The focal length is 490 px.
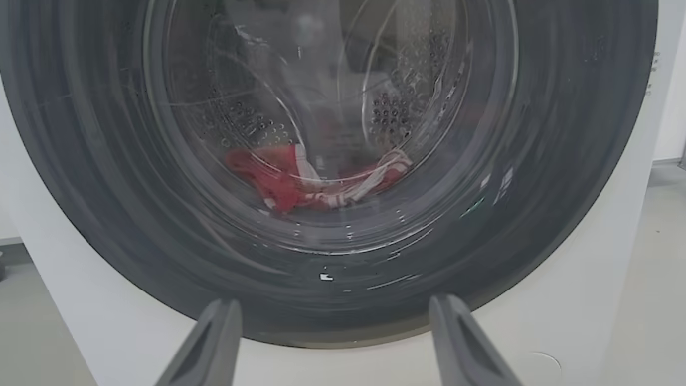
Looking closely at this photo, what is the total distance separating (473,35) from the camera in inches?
16.07

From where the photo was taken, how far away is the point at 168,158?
0.40m

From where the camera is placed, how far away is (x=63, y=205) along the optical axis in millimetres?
358

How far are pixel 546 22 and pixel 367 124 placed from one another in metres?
0.18

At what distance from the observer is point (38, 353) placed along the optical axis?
799 millimetres

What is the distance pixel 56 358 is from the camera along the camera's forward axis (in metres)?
0.79

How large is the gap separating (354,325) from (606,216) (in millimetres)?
256

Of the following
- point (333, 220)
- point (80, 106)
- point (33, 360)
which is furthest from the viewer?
point (33, 360)

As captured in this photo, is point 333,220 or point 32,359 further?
point 32,359

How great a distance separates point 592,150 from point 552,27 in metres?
0.10

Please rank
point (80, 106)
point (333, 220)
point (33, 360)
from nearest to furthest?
1. point (80, 106)
2. point (333, 220)
3. point (33, 360)

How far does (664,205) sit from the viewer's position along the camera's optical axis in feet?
3.49

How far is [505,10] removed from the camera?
0.38m

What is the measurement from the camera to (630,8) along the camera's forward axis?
13.53 inches

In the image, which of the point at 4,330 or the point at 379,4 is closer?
the point at 379,4

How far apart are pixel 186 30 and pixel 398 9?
0.17 meters

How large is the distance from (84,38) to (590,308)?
0.52 m

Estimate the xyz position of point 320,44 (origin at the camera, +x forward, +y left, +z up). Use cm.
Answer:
(43.3, 2.0, 12.8)

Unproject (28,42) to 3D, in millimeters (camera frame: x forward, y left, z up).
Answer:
(307, 202, 96)

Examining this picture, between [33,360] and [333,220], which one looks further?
[33,360]

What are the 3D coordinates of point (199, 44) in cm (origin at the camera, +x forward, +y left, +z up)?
(40.1, 11.8, 12.0)

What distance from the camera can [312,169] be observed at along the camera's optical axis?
1.641 ft

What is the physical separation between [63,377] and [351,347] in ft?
1.84
